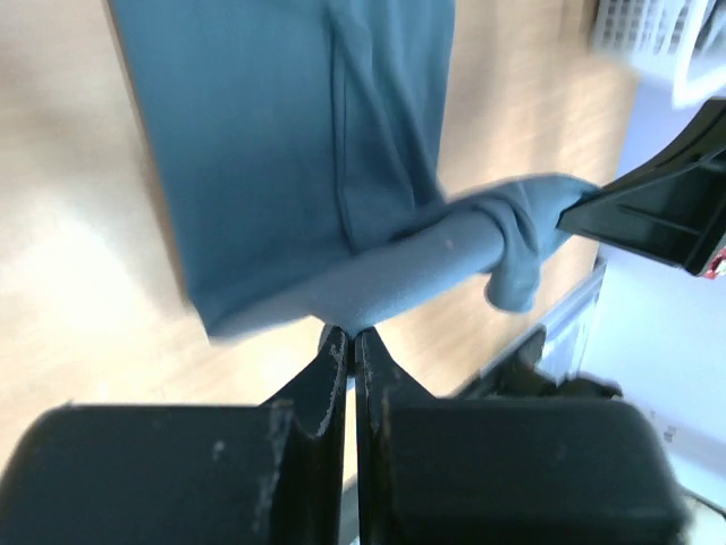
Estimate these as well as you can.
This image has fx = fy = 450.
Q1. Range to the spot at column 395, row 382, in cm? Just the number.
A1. 9.1

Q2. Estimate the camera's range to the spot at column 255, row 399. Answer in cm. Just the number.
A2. 33.5

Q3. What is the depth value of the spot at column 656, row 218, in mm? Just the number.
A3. 267

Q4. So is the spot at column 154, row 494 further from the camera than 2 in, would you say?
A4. no

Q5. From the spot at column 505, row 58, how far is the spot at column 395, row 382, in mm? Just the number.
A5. 377

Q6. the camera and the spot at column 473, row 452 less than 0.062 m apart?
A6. yes

